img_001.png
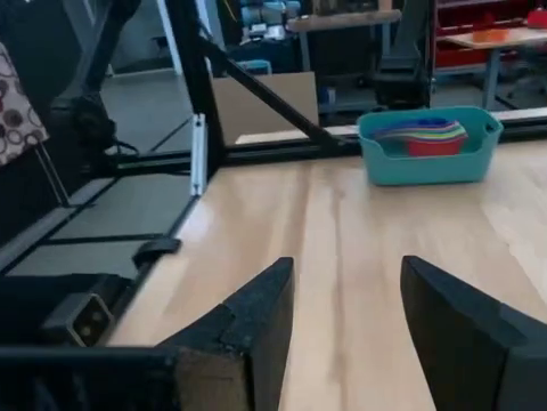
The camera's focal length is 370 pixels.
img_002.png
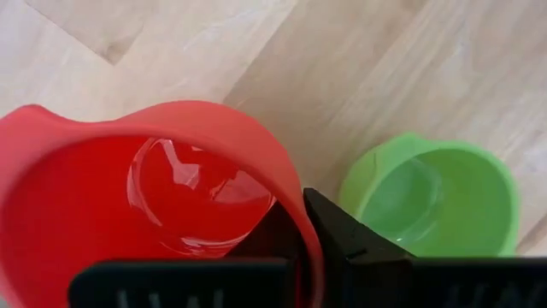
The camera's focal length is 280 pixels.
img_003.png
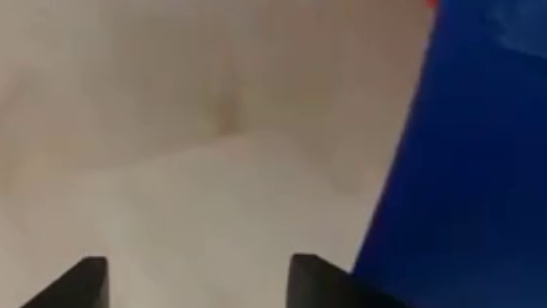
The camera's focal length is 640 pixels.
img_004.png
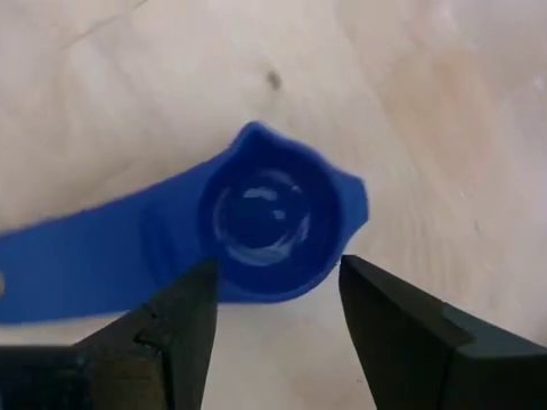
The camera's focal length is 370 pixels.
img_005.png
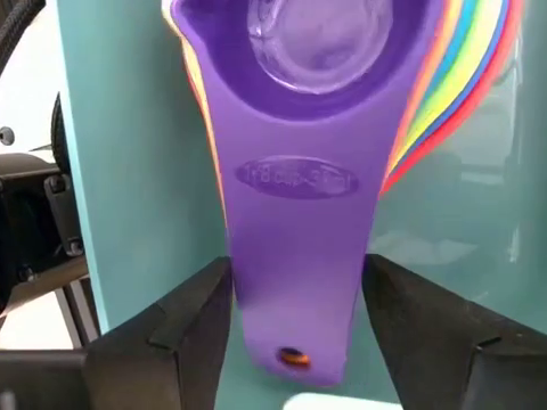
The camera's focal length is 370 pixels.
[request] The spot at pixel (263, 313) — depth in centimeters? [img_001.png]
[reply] 7 centimetres.
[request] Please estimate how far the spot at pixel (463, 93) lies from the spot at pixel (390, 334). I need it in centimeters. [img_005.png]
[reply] 6 centimetres.
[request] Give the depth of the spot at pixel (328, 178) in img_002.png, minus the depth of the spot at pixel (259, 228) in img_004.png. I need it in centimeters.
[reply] 2 centimetres.
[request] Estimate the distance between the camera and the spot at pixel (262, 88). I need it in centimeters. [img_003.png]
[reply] 16 centimetres.
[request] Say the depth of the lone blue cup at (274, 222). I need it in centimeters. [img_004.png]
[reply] 13 centimetres.
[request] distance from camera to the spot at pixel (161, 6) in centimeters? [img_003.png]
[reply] 15 centimetres.
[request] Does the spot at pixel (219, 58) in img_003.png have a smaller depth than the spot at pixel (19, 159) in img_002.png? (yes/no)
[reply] No.
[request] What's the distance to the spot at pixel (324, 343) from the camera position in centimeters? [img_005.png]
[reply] 11 centimetres.
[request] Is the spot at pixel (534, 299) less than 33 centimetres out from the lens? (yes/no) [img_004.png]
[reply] Yes.
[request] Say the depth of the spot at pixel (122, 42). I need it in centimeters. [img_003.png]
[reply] 16 centimetres.
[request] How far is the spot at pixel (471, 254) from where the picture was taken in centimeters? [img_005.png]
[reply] 16 centimetres.
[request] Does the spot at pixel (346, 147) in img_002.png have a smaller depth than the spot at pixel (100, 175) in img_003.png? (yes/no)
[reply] Yes.
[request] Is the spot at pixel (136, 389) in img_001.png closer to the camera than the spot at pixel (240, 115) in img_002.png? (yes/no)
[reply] Yes.
